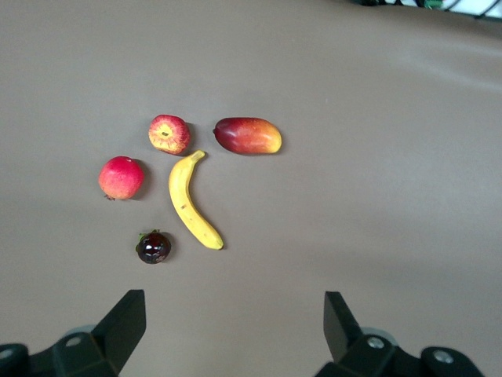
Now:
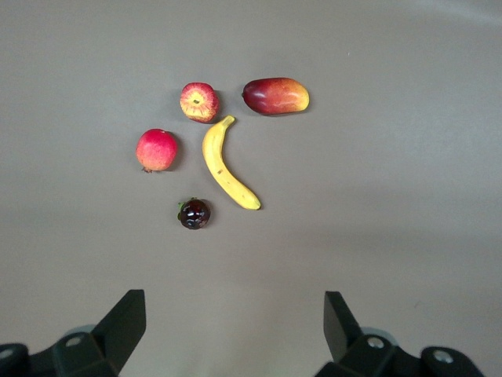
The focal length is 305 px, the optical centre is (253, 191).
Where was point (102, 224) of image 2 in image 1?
[59, 247]
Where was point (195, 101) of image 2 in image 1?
[164, 133]
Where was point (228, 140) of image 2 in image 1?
[197, 175]
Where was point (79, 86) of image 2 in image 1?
[53, 105]
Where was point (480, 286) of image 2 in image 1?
hidden
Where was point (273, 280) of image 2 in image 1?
[230, 325]
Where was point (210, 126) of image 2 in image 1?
[180, 158]
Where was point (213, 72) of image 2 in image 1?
[189, 105]
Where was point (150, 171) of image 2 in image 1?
[112, 199]
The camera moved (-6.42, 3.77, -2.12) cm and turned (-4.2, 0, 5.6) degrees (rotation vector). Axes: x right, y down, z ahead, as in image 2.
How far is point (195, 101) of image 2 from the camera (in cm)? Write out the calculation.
Match in image 1: (164, 133)
Lens distortion: small
Without the rotation = (164, 133) rotated by (4.2, 0, -5.6) degrees = (156, 119)
Shift in x = 156 - 195 = -39 px
Pixels from centre = 156 - 253 = -97 px
Depth = (focal length × move right - pixels from centre × move ahead) / shift = (305 × (-6.42) - (-97) × (-2.12)) / (-39) = (-1958.1 - 205.64) / (-39) = -2163.74 / (-39) = 55.5 cm
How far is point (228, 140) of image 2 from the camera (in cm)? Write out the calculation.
Match in image 1: (197, 175)
Lens distortion: small
Without the rotation = (197, 175) rotated by (4.2, 0, -5.6) degrees = (194, 158)
Shift in x = 194 - 228 = -34 px
Pixels from centre = 194 - 253 = -59 px
Depth = (focal length × move right - pixels from centre × move ahead) / shift = (305 × (-6.42) - (-59) × (-2.12)) / (-34) = (-1958.1 - 125.08) / (-34) = -2083.18 / (-34) = 61.3 cm
